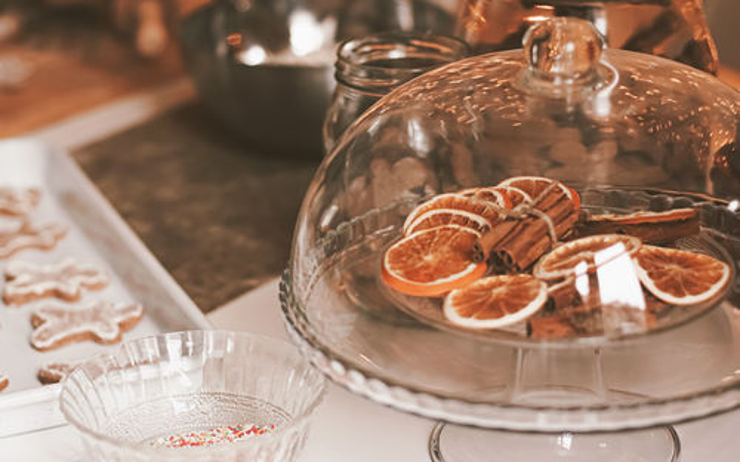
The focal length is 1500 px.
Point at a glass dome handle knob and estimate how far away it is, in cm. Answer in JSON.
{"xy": [563, 46], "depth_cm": 86.5}
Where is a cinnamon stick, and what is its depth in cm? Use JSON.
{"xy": [643, 225], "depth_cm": 87.5}
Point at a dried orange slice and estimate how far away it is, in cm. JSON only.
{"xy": [582, 255], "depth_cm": 83.6}
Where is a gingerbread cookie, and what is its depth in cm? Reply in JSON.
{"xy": [82, 323], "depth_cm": 106.0}
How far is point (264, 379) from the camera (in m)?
0.95
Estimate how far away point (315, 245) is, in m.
0.93
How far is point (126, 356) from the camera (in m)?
0.94
